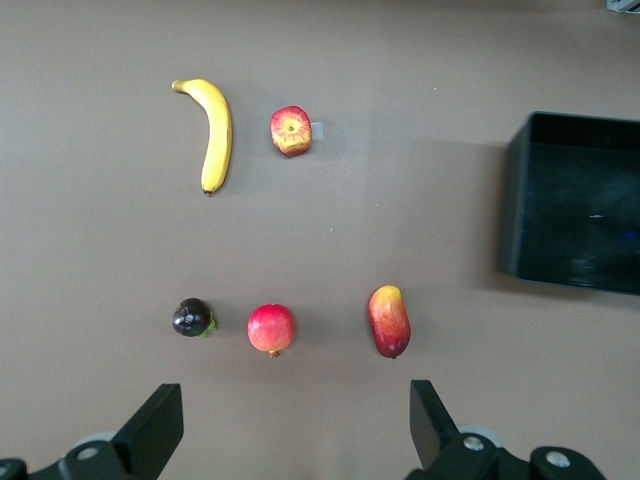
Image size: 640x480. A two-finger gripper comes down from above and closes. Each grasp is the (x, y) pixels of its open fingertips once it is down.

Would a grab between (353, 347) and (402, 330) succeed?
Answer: No

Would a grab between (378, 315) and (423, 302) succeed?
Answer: No

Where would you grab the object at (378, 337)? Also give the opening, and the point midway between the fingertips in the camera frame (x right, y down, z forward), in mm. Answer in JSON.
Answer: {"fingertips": [[365, 326], [411, 315]], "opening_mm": 81, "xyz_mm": [110, 130, 655]}

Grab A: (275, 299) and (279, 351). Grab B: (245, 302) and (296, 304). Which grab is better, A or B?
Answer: A

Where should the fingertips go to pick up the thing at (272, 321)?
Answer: [[244, 326], [298, 325]]

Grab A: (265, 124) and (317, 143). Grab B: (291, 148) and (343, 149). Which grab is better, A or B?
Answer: A

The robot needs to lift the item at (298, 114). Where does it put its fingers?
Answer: [[267, 138], [317, 126]]

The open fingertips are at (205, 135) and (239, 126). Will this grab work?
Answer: Yes

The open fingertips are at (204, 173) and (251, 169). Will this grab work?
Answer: No

